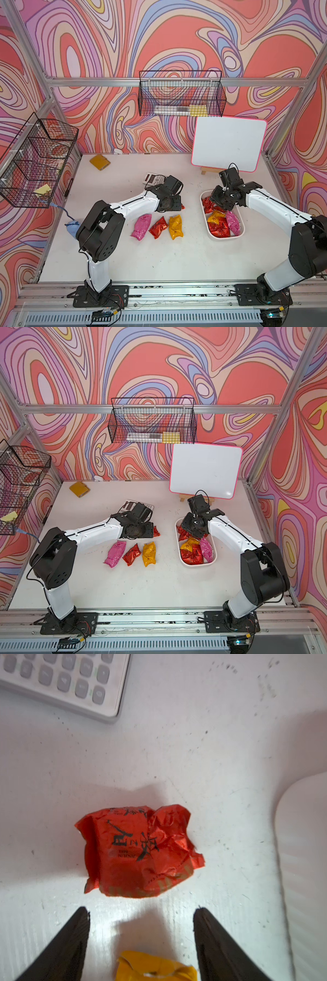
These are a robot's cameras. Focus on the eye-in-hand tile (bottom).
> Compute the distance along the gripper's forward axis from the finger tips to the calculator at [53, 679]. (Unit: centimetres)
8.3 centimetres
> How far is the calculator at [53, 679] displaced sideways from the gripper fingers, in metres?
left 0.058 metres
